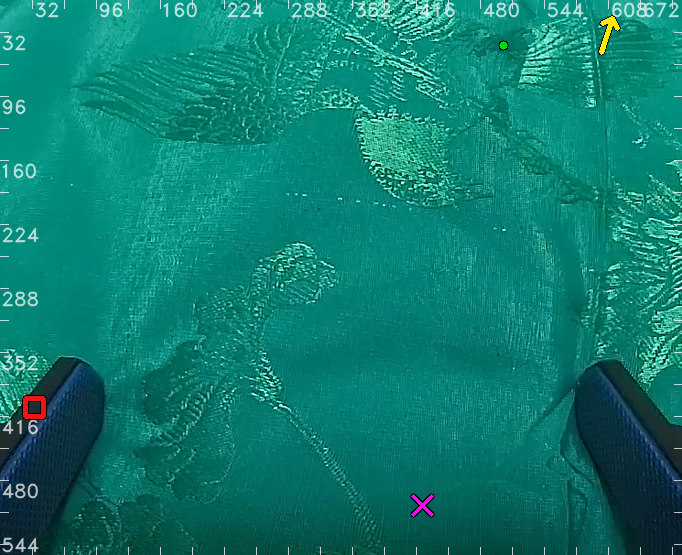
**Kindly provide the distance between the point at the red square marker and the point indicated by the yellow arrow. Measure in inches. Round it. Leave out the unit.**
7

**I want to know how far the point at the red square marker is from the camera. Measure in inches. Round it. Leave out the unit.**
3

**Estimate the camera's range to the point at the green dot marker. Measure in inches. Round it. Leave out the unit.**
5

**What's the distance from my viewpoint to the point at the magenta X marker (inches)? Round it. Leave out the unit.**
3

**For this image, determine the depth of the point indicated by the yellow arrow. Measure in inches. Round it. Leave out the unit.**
6

